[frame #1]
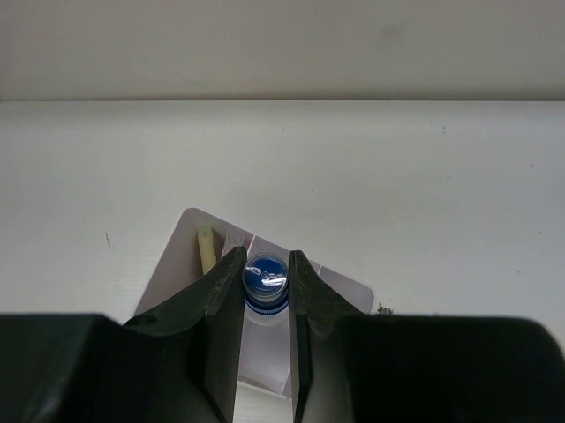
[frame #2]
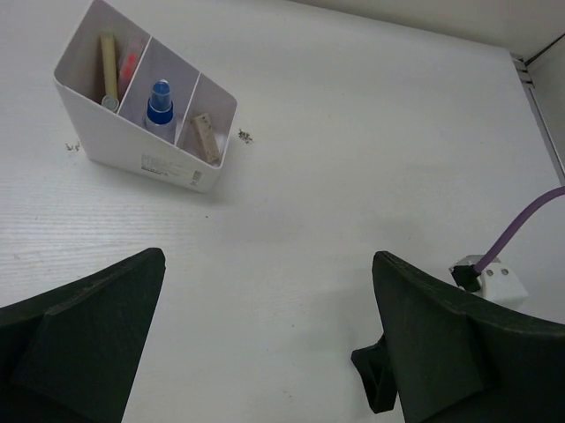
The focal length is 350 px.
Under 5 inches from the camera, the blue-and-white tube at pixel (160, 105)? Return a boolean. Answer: false
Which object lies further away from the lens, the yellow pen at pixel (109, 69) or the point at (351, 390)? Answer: point at (351, 390)
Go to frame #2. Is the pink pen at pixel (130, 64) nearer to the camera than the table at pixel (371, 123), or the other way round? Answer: pink pen
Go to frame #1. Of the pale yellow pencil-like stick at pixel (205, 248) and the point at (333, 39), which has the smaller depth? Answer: pale yellow pencil-like stick at pixel (205, 248)
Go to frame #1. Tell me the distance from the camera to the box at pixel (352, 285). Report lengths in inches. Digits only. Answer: 10.5
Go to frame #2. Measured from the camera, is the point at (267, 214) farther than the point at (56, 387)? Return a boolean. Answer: true
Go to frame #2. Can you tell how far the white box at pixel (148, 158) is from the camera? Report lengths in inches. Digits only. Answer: 13.7
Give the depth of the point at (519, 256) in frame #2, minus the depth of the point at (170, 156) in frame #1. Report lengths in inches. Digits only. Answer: 5.8
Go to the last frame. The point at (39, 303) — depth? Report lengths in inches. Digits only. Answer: 3.4
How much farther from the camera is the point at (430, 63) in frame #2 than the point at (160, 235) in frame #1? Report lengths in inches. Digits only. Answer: 10.4
